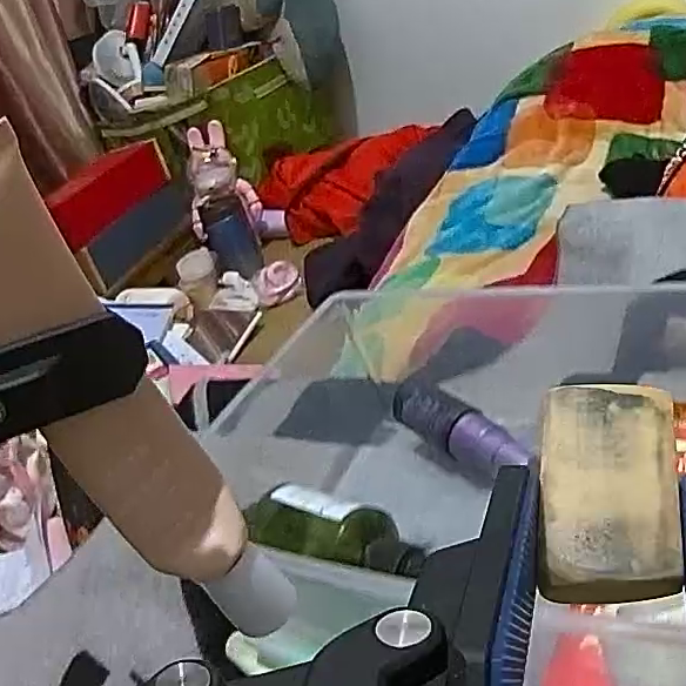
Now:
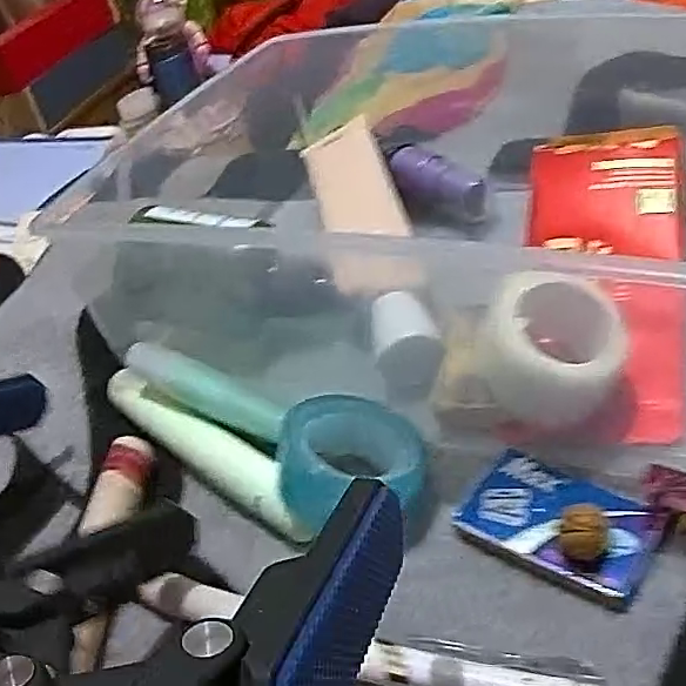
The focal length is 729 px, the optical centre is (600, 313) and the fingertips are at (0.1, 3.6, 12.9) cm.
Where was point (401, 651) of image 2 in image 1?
out of view
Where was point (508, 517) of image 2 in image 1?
out of view
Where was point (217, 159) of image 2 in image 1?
[288, 387]
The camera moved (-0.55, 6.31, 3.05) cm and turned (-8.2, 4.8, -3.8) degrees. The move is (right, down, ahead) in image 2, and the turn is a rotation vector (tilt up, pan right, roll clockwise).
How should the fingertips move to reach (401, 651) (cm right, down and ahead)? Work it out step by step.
Same point in image 1: out of view, so can't triangulate
Depth ~ 14.7 cm
Right of the camera ~ -4.5 cm
Down from the camera ~ 7.6 cm
Offset = (right, down, depth) - fingertips = (-4.5, 7.6, 14.7) - (0.1, 3.6, 12.9) = (-4.6, 4.0, 1.8) cm
If I closed now, would that point be between the fingertips? no
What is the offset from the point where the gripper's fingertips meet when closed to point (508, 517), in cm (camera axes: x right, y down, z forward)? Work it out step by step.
Same point in image 1: out of view, so can't triangulate
Depth ~ 17.7 cm
Right of the camera ~ -2.3 cm
Down from the camera ~ 5.1 cm
Offset = (right, down, depth) - fingertips = (-2.3, 5.1, 17.7) - (0.1, 3.6, 12.9) = (-2.4, 1.5, 4.8) cm
If I closed now, would that point be between the fingertips? no
